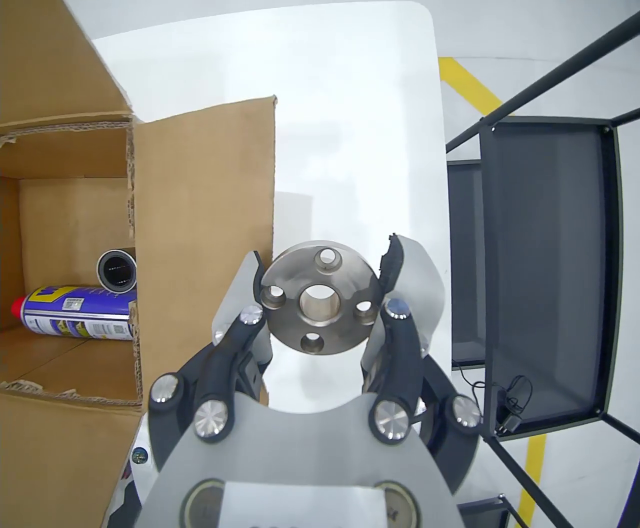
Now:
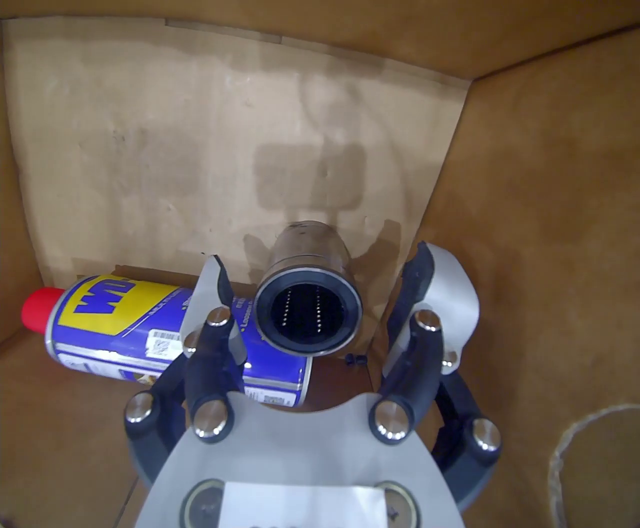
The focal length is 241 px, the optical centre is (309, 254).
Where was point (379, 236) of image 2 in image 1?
hidden
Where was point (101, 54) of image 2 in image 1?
[66, 195]
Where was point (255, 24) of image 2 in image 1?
[121, 176]
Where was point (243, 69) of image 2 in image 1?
[120, 192]
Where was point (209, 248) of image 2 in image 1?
hidden
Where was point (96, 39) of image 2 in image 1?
[64, 190]
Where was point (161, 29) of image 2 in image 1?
[88, 183]
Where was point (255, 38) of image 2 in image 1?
[123, 181]
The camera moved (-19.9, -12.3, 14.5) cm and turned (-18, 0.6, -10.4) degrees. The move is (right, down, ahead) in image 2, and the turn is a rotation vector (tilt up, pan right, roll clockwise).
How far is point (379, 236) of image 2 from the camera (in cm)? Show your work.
Match in image 1: hidden, so can't triangulate
Estimated depth ≈ 16.5 cm
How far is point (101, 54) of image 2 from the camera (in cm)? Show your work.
Match in image 1: (66, 195)
Lens distortion: too large to triangulate
Estimated depth ≈ 12.5 cm
